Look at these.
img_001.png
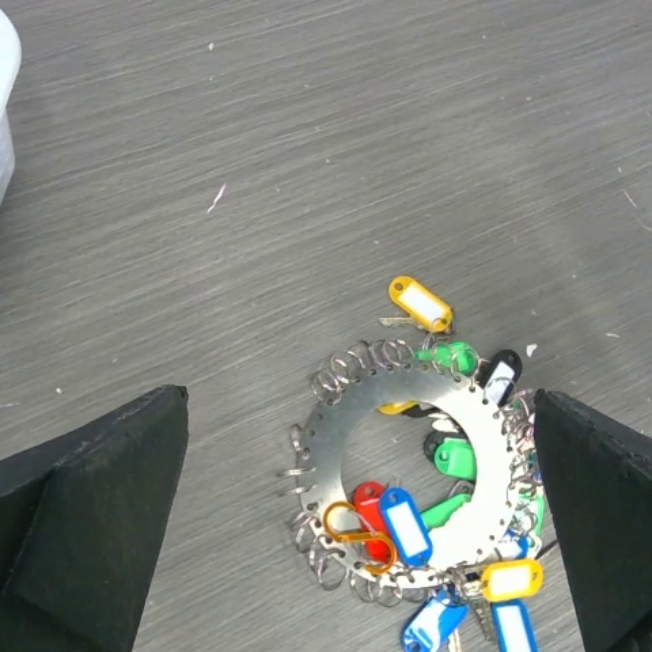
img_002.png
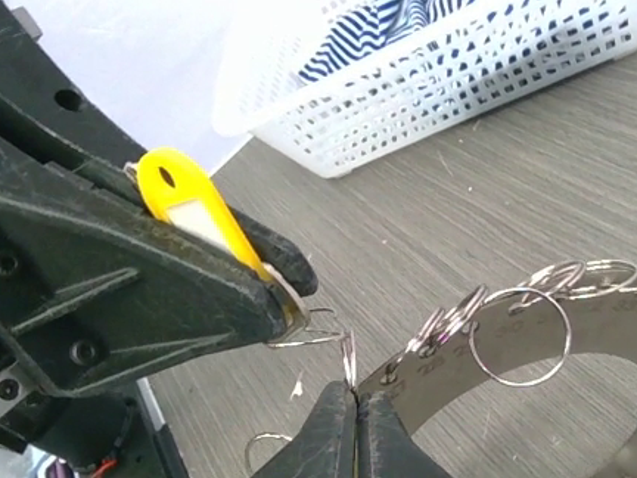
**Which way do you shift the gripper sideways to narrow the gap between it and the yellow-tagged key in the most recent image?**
left

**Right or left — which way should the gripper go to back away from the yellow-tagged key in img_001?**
left

